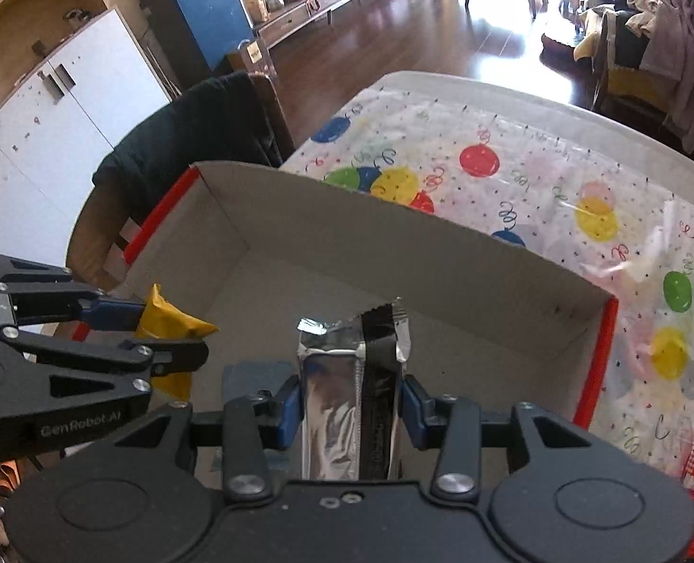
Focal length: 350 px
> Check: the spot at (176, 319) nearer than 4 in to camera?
No
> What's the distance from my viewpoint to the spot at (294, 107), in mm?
1786 mm
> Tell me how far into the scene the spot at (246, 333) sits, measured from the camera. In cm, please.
27.7 cm
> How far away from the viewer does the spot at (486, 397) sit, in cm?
21.4 cm
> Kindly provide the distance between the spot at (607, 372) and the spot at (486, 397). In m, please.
0.100 m
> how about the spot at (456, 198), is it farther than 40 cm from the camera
No
